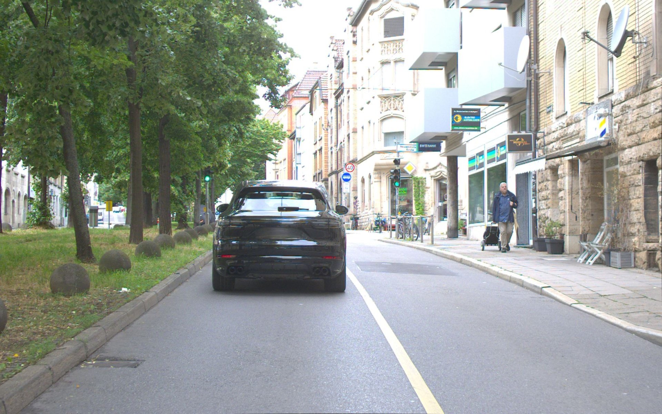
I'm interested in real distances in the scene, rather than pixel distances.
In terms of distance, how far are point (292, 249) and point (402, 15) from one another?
5811 centimetres

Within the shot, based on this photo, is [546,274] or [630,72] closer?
[546,274]

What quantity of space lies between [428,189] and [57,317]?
6049 cm

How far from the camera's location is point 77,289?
1440 cm

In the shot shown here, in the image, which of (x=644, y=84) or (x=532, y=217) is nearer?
(x=644, y=84)

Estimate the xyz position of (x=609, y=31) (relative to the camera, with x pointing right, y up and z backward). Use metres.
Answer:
(6.03, 3.65, -25.38)

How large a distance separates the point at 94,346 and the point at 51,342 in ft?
1.24

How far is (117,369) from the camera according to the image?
10.0m

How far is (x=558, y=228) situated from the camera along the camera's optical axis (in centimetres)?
2861

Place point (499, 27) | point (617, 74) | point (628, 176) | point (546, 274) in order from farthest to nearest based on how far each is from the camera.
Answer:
point (499, 27) → point (617, 74) → point (628, 176) → point (546, 274)

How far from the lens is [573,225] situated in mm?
28327

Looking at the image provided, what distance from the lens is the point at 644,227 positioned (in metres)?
22.6

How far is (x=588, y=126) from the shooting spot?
87.4 ft

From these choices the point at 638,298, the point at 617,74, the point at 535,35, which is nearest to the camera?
the point at 638,298

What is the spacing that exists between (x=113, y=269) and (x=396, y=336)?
655cm

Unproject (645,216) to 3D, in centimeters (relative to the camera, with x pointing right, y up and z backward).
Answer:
(603, -26, -2246)

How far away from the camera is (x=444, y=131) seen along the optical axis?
141ft

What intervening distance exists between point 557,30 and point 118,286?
17825 millimetres

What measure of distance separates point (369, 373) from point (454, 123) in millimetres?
33528

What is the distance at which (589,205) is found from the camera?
27976mm

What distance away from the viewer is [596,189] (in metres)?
26.1

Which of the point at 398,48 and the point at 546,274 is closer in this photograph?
the point at 546,274

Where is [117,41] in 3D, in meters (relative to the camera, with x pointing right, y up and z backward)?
(-2.65, 2.01, -14.82)
